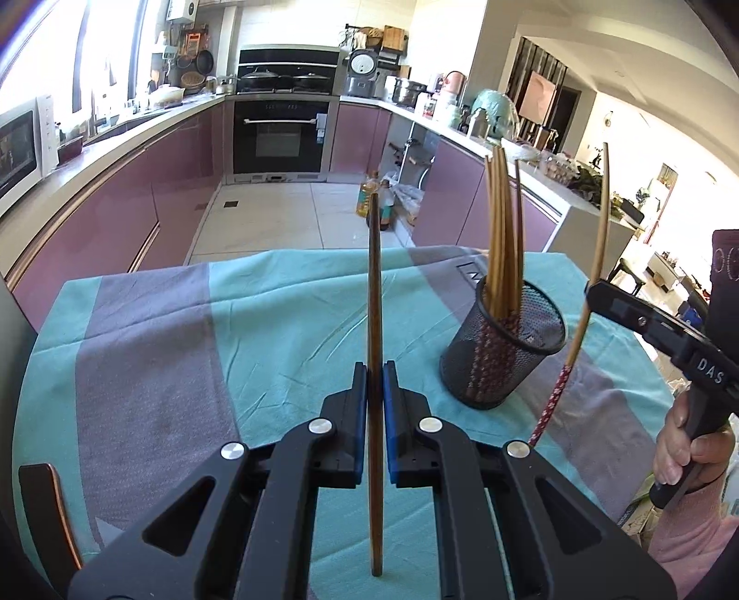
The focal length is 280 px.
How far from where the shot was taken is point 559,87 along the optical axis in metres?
2.524

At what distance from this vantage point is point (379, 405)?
0.105 m

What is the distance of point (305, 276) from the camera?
0.974ft

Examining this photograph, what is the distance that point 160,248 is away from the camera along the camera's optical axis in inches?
34.47

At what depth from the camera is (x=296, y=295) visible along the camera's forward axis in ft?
0.905

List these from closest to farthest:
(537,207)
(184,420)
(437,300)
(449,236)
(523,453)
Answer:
1. (523,453)
2. (184,420)
3. (437,300)
4. (537,207)
5. (449,236)

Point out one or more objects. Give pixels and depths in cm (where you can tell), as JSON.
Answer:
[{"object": "black mesh cup", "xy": [506, 351]}, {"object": "oven", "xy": [280, 139], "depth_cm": 190.0}]

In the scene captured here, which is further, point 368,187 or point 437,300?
point 368,187

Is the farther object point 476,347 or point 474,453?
point 476,347

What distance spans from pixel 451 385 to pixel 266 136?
89.82 inches

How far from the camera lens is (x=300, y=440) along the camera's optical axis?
0.068 meters

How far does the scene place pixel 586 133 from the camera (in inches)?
113.40

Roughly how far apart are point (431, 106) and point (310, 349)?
1.844 m

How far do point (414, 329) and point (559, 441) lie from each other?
0.633 ft

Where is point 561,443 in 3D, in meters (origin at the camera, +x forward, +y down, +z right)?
(0.205, 0.142, 0.184)

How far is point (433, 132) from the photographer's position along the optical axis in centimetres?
132.8

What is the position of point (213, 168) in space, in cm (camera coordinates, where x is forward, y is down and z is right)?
(171.4, -97.0, -119.0)

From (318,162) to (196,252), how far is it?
1.272 metres
